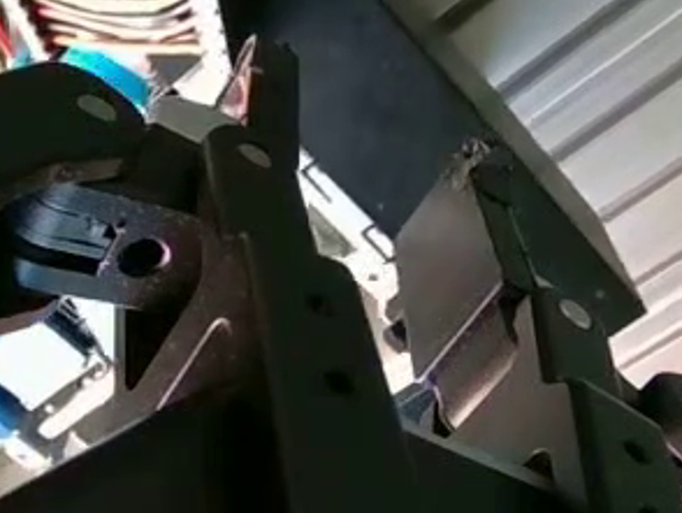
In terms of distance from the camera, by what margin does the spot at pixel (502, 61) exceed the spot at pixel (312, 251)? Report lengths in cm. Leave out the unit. 28.0
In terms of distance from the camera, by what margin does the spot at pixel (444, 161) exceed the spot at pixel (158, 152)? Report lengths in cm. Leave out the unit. 9.4
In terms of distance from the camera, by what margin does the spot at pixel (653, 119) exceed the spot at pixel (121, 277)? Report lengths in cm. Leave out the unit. 28.6
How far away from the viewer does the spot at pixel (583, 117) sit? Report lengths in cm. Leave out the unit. 39.2
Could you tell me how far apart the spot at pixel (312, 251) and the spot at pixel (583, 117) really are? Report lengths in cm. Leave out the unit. 31.9
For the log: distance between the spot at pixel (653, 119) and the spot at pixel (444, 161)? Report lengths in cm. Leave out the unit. 22.1
